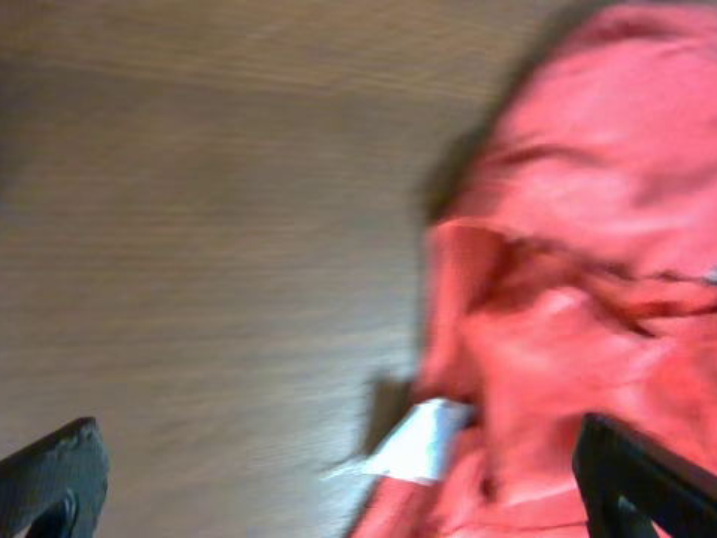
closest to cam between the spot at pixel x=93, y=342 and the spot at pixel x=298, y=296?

The spot at pixel x=93, y=342

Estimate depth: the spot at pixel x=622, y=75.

19.8 cm

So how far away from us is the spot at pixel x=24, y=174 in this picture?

12.3 cm

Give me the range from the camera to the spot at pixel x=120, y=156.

13.2 cm

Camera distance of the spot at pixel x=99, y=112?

12.8 cm

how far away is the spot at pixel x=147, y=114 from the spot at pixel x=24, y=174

3.5 cm

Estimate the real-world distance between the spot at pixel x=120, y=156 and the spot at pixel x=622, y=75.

19.1 cm

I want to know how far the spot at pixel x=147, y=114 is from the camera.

13.3 cm

